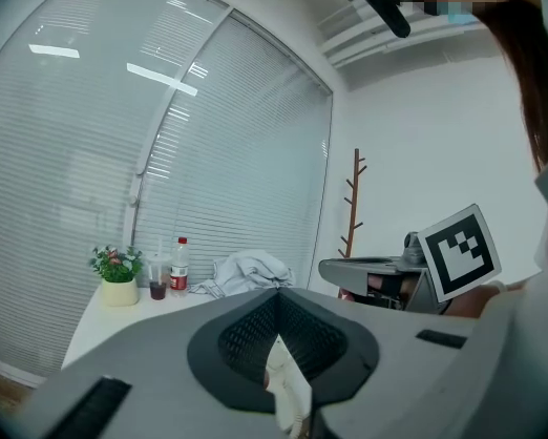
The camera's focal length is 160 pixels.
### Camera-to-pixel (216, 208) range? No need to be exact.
approx. 69 centimetres

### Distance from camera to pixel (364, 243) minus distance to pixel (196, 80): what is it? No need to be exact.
approx. 51 centimetres

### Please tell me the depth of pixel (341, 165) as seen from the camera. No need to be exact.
approx. 121 centimetres

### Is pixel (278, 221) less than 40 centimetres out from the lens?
no

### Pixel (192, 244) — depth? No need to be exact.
approx. 63 centimetres

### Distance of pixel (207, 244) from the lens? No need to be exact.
approx. 68 centimetres

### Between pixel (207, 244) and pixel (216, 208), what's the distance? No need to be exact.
approx. 16 centimetres

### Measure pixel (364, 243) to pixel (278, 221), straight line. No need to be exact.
approx. 65 centimetres

